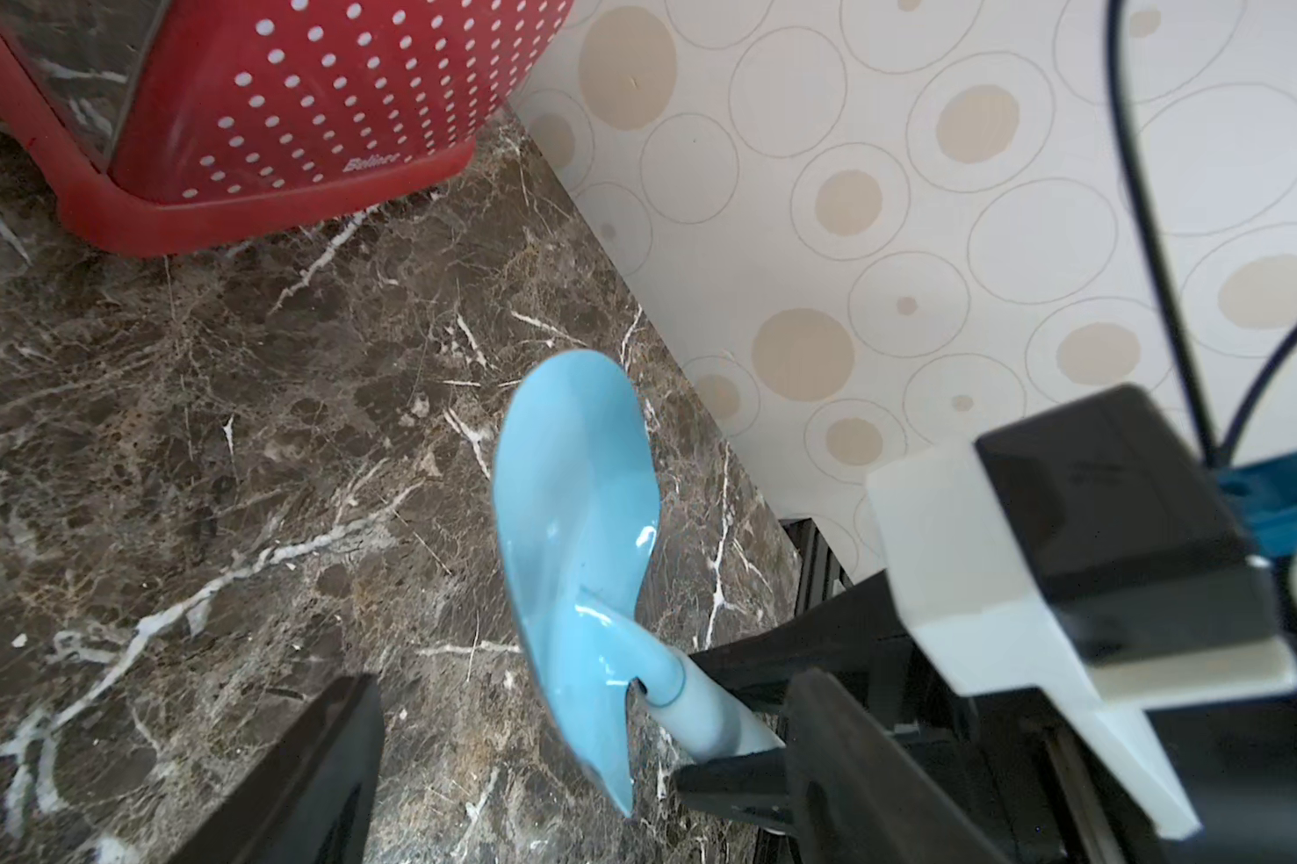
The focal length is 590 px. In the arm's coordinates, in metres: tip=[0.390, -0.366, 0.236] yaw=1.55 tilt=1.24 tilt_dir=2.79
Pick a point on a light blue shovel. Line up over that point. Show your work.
Light blue shovel: pixel (573, 615)
Where the gripper would land: (182, 777)
Offset right in the image ≈ 0.020 m
Offset up in the image ≈ 0.020 m
Image right, in the arm's axes = (cos(yaw), sin(yaw)) = (cos(1.55), sin(1.55)) = (0.021, 1.000)
Image up, in the arm's axes = (-sin(yaw), cos(yaw)) = (-1.000, 0.021)
Move = offset right × image right + offset up × image up = 0.020 × (0.021, 1.000) + 0.020 × (-1.000, 0.021) = (-0.020, 0.020) m
Target = tip + move = (0.390, -0.366) + (-0.020, 0.020) = (0.370, -0.346) m
Length of the move = √((-0.020)² + 0.020²) = 0.028 m
Lined up before the move (within 0.02 m)? 0.028 ≥ 0.02, so no
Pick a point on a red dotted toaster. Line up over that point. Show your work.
Red dotted toaster: pixel (369, 1)
Where the gripper would land: (182, 777)
Offset right in the image ≈ -0.061 m (measured in the arm's xy plane; from this camera angle, the point appears right of the landing spot)
Offset up in the image ≈ 0.230 m
Image right, in the arm's axes = (cos(yaw), sin(yaw)) = (cos(1.55), sin(1.55)) = (0.021, 1.000)
Image up, in the arm's axes = (-sin(yaw), cos(yaw)) = (-1.000, 0.021)
Move = offset right × image right + offset up × image up = -0.061 × (0.021, 1.000) + 0.230 × (-1.000, 0.021) = (-0.231, -0.056) m
Target = tip + move = (0.390, -0.366) + (-0.231, -0.056) = (0.159, -0.422) m
Length of the move = √((-0.231)² + (-0.056)²) = 0.238 m
Lined up before the move (within 0.02 m)? 0.238 ≥ 0.02, so no
